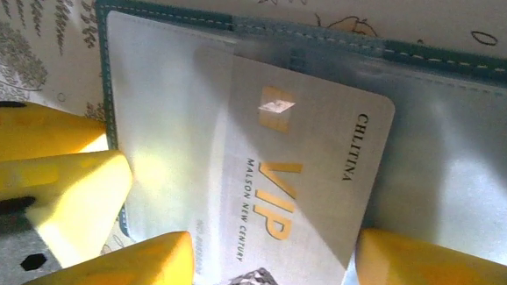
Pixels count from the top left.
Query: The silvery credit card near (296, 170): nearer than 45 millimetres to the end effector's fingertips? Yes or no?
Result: yes
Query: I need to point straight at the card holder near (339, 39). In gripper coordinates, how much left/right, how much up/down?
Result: The gripper should go 1.5 centimetres to the right and 5.4 centimetres up.
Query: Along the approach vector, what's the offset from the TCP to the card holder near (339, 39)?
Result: It's 1.4 centimetres.
